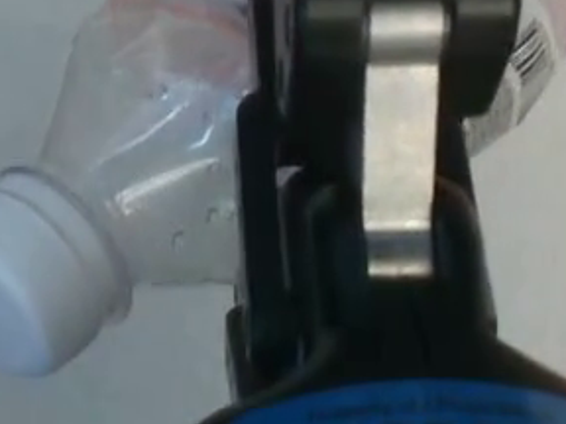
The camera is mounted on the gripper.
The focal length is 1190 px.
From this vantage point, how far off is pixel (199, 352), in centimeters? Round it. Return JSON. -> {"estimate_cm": 58}
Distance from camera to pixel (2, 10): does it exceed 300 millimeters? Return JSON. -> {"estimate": true}
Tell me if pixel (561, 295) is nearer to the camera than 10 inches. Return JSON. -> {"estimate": false}
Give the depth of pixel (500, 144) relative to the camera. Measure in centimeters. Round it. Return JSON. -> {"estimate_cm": 50}
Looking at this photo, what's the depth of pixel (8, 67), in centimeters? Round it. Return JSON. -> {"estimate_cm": 51}
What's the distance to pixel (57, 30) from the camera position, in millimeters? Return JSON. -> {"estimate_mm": 495}
